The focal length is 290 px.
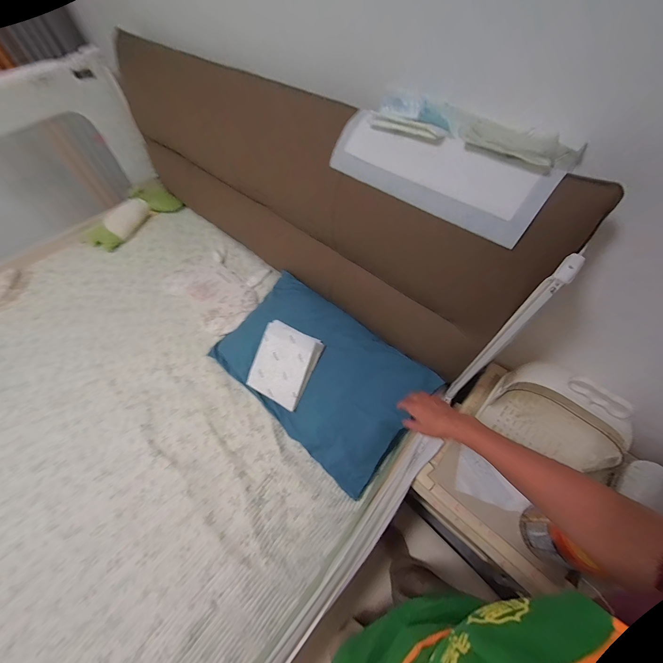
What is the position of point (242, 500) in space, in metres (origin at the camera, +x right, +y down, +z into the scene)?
(-0.235, 0.446, 0.758)

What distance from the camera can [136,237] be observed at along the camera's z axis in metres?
1.306

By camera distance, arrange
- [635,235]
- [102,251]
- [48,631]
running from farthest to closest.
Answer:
[102,251] > [48,631] > [635,235]

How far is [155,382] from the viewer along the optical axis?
955 millimetres

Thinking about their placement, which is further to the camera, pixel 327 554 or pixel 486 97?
pixel 327 554

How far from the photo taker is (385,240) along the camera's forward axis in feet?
2.295

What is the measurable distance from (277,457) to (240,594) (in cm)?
30.0

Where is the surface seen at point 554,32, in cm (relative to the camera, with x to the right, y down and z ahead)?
(25.5, -34.2, 32.8)

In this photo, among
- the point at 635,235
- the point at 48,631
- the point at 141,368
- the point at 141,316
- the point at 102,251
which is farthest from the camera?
the point at 102,251

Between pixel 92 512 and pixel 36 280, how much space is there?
3.182 feet

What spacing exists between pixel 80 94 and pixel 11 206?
999mm

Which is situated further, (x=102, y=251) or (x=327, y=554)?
(x=102, y=251)

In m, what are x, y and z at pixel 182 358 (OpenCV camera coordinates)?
(-0.517, 0.094, 0.998)

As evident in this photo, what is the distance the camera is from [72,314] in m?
1.102

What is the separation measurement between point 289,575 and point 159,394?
643mm

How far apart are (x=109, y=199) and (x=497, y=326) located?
222.7cm

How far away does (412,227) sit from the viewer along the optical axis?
62.4 centimetres

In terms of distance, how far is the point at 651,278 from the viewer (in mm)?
564

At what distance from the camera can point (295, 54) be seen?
101.8 cm

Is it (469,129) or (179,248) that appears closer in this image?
(469,129)

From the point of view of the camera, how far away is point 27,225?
171.3cm

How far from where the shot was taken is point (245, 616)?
654mm

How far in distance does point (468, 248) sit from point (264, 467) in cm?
75.0
